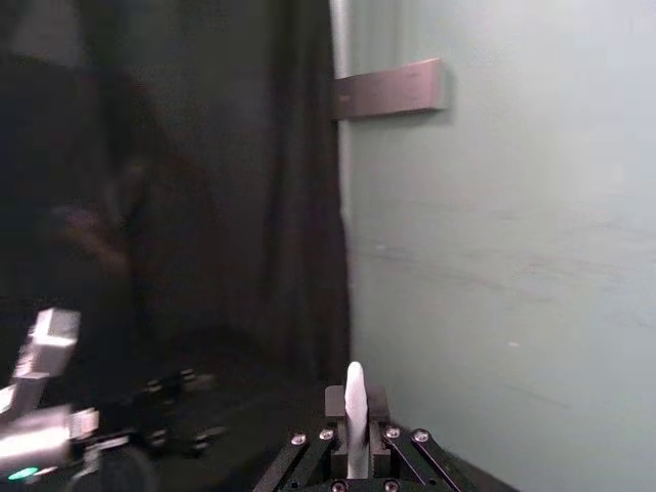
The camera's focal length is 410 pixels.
please estimate depth for the spot at x=87, y=98
Reply in plain English. From the viewpoint of this photo, the spot at x=87, y=98 is 708 millimetres away.
I'd like to know which is nearer the camera: the spot at x=115, y=313 or the spot at x=94, y=82. Reply in plain English. Out of the spot at x=115, y=313 and the spot at x=94, y=82, closest to the camera is the spot at x=94, y=82.
Distance from the spot at x=94, y=82 to the spot at x=426, y=51? Reply in plain English. The spot at x=94, y=82 lies at a distance from the spot at x=426, y=51 of about 614 millimetres.
distance camera the spot at x=448, y=208
Reply in plain English. The depth of the spot at x=448, y=208 is 804 millimetres.
In this picture, how far from the camera is the spot at x=456, y=291? Reply in plain English. The camera is separated from the spot at x=456, y=291 by 822 millimetres.
dist the spot at x=448, y=208 to the spot at x=115, y=313? Reply in plain English. The distance from the spot at x=448, y=208 to the spot at x=115, y=313 is 710 millimetres.
depth of the spot at x=426, y=51
Reply in plain English. The spot at x=426, y=51 lies at roughly 775 millimetres from the camera.
